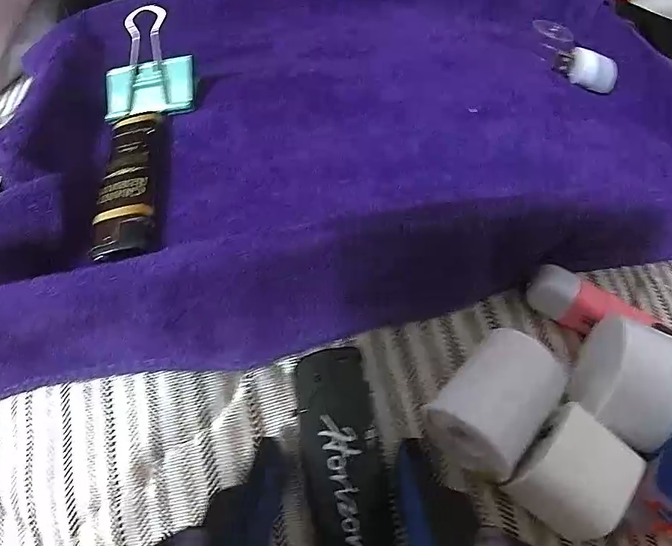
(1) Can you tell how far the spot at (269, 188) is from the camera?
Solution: 17.0 cm
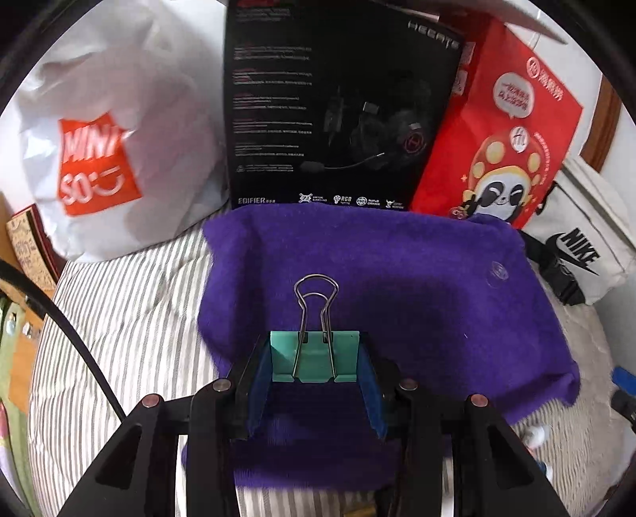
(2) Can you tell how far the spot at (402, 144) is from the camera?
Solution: 20.8 cm
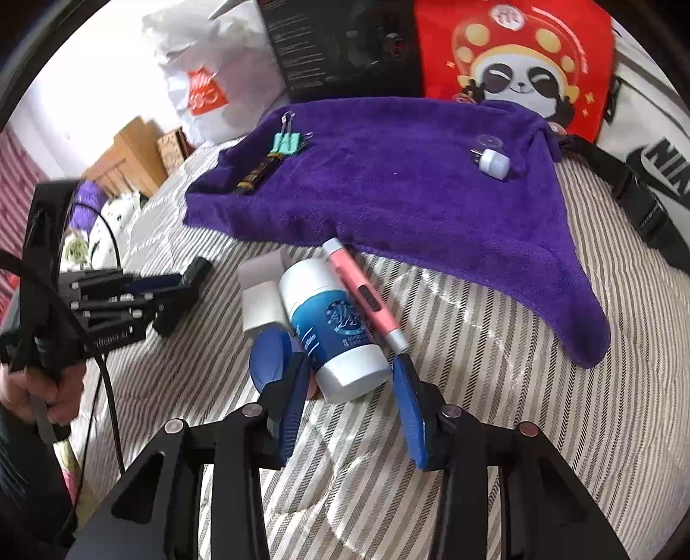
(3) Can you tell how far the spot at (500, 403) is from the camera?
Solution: 11.6 cm
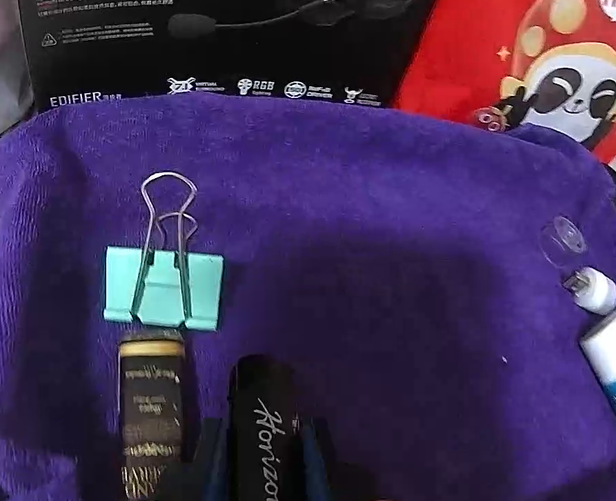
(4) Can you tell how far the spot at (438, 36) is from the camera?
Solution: 21.0 cm
